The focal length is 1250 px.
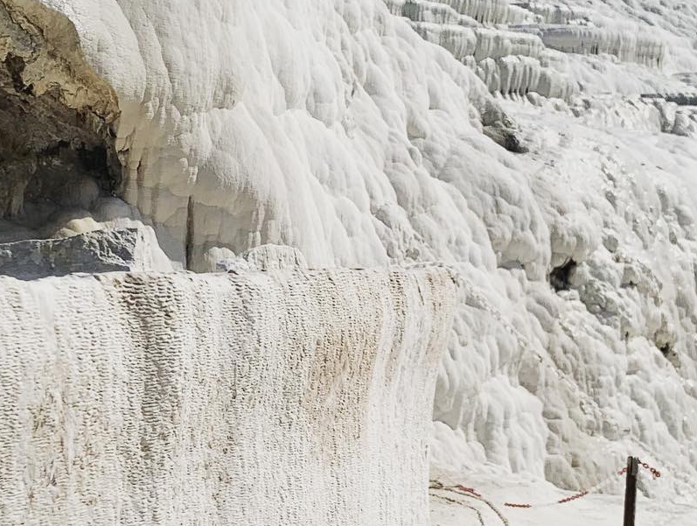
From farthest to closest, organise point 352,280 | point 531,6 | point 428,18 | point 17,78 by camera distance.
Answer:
point 531,6, point 428,18, point 17,78, point 352,280

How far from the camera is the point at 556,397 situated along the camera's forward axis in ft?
36.2

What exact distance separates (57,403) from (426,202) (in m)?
8.40

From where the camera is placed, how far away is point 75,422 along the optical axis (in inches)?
93.2

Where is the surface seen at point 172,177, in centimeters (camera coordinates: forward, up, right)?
(729, 50, -103)

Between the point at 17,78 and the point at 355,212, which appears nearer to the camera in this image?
the point at 17,78

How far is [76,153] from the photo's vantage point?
7.31m

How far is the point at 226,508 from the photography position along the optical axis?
287 cm

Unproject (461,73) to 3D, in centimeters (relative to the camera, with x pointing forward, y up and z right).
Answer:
(1287, 194, 115)

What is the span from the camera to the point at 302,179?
8380 mm

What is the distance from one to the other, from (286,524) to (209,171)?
4592 mm

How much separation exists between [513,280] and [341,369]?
824 centimetres

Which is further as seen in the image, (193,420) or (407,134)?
(407,134)

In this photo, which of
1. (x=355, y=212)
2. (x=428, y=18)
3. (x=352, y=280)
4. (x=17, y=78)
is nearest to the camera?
(x=352, y=280)

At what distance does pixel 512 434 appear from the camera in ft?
33.8

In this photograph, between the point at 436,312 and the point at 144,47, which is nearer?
the point at 436,312

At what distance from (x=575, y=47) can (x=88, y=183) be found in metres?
16.4

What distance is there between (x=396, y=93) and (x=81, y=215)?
467 cm

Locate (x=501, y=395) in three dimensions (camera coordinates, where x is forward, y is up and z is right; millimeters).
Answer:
(10396, -1098, 1269)

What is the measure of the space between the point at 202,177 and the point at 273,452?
4.57 metres

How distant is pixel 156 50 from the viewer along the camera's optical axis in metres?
6.92

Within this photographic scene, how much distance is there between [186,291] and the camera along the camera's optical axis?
264 cm

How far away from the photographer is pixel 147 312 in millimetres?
2531
